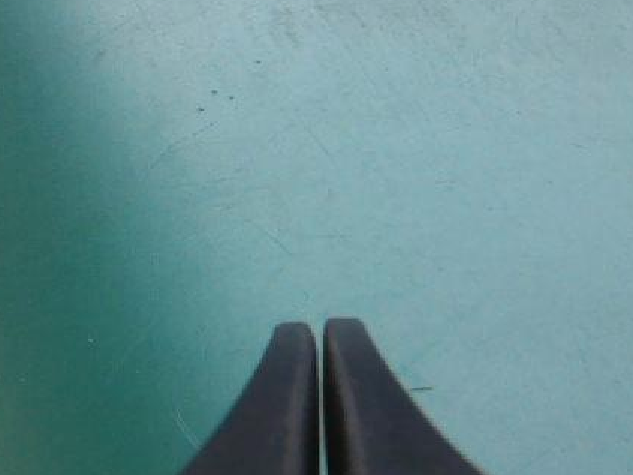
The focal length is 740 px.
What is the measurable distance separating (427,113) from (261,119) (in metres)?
0.08

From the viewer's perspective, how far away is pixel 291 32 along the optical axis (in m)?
0.41

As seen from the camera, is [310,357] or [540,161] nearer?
[310,357]

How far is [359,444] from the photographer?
83 millimetres

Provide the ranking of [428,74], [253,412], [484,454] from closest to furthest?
[253,412] → [484,454] → [428,74]

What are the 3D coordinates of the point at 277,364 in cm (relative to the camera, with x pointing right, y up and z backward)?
(-0.5, -1.7, -10.1)

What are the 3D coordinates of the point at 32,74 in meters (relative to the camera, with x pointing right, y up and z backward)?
(-0.159, 0.091, -0.409)

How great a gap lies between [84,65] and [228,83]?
0.09 m

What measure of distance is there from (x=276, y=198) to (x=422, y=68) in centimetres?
10.8

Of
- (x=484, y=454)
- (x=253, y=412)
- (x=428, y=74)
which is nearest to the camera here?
(x=253, y=412)

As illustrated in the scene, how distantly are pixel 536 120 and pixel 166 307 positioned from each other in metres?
0.19

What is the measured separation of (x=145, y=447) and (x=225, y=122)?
164 mm

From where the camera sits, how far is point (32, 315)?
316 millimetres

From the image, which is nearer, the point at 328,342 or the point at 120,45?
the point at 328,342

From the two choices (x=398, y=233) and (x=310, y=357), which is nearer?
(x=310, y=357)

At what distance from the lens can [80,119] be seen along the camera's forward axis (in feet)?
1.26

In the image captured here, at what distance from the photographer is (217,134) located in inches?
14.42

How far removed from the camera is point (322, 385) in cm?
10.5

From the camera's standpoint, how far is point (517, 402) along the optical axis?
0.892 feet

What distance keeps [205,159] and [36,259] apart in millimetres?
89

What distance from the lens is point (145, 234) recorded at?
334 millimetres

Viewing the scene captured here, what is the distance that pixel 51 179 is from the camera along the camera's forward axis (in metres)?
0.36

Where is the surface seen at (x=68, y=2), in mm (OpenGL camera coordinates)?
(-152, 144, -444)
